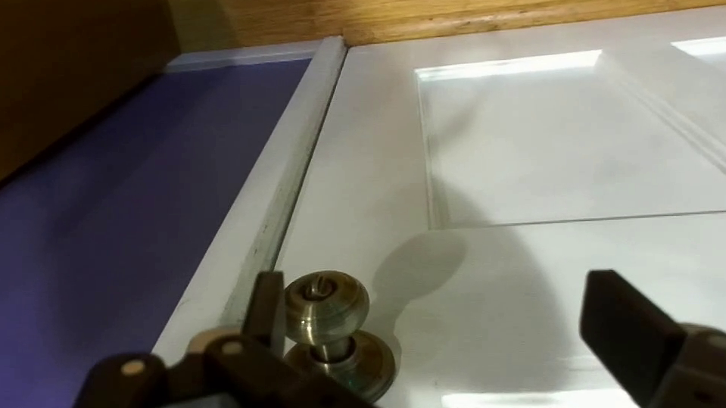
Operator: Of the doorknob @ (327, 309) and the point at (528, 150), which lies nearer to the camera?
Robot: The doorknob @ (327, 309) is the nearer one.
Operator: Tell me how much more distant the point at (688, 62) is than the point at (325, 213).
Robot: About 288 mm.
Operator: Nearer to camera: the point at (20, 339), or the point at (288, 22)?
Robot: That's the point at (20, 339).
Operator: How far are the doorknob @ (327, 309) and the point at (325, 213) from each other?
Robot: Estimated: 226 mm.
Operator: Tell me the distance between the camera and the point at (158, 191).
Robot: 591 mm or so.
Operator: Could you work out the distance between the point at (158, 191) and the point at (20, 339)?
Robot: Around 235 mm.
